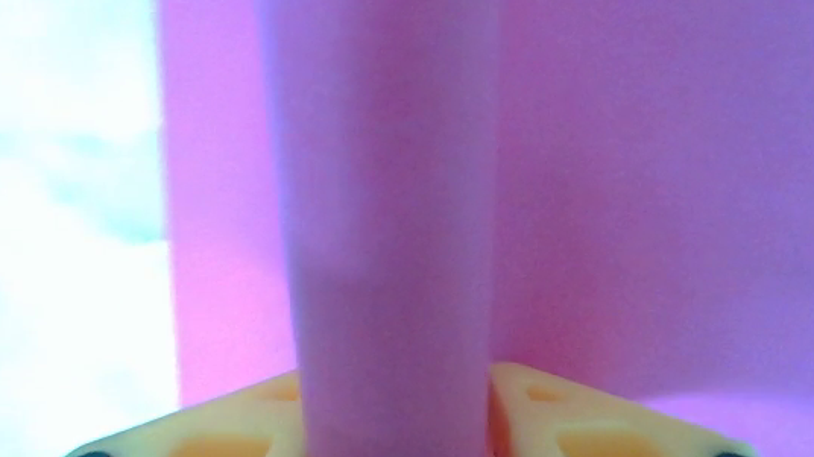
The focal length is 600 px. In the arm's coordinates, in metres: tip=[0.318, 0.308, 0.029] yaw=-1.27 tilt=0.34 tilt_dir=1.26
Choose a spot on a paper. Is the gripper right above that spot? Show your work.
Paper: at (655, 97)
Going straight down, the gripper lands at: (439, 337)
Offset right in the picture: about 0.033 m
Offset up in the picture: about 0.044 m
Picture right, in the arm's axes = (cos(yaw), sin(yaw)) = (cos(-1.27), sin(-1.27)) = (0.296, -0.955)
Picture up, in the arm's axes = (-sin(yaw), cos(yaw)) = (0.955, 0.296)
Move = offset right * picture right + offset up * picture up = 0.033 * (0.296, -0.955) + 0.044 * (0.955, 0.296) = (0.052, -0.018) m
New position = tip + move = (0.318, 0.308) + (0.052, -0.018) = (0.370, 0.290) m
Distance to move = sqrt(0.052^2 + (-0.018)^2) = 0.055 m
Lined up (within 0.02 m)? 0.055 >= 0.02, so no
